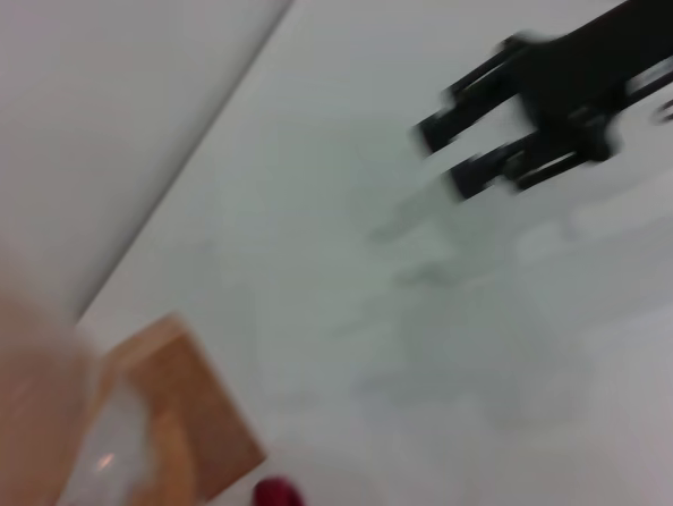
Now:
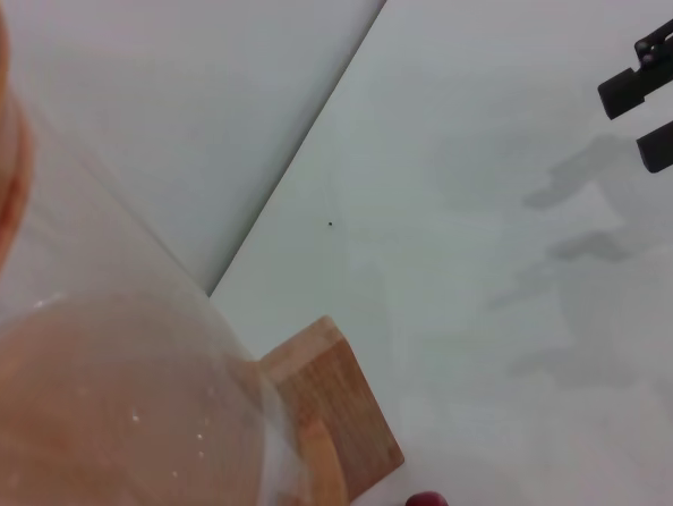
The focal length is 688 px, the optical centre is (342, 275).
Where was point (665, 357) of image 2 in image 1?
[496, 356]
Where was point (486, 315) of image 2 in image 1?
[346, 324]
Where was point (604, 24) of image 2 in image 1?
[457, 70]
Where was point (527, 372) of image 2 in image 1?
[379, 373]
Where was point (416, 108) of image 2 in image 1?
[291, 140]
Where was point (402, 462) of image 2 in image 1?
[264, 459]
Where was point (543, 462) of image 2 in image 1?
[389, 452]
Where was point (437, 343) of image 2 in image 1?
[302, 350]
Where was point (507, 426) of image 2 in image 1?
[359, 421]
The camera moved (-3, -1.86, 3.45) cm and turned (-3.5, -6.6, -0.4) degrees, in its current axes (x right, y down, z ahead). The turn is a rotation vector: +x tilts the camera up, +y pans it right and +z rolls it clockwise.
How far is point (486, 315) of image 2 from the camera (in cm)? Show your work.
Match in image 1: (346, 324)
Lens distortion: small
With the camera's turn undone = (346, 324) rotated by (3.5, 6.6, 0.4) degrees = (425, 282)
Parallax in x = 425 − 486 = -61 px
Pixels from centre = 425 − 342 = 83 px
Depth = (focal length × move right − pixels from centre × move ahead) / parallax = (688 × (-3) − 83 × 3.45) / (-61) = (-2064 − 286.35) / (-61) = -2350.35 / (-61) = 38.5 cm
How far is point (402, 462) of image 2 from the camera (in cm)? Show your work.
Match in image 1: (264, 459)
Lens distortion: small
With the camera's turn undone = (264, 459) rotated by (3.5, 6.6, 0.4) degrees = (343, 413)
Parallax in x = 343 − 402 = -59 px
Pixels from centre = 343 − 342 = 1 px
Depth = (focal length × move right − pixels from centre × move ahead) / parallax = (688 × (-3) − 1 × 3.45) / (-59) = (-2064 − 3.45) / (-59) = -2067.45 / (-59) = 35.0 cm
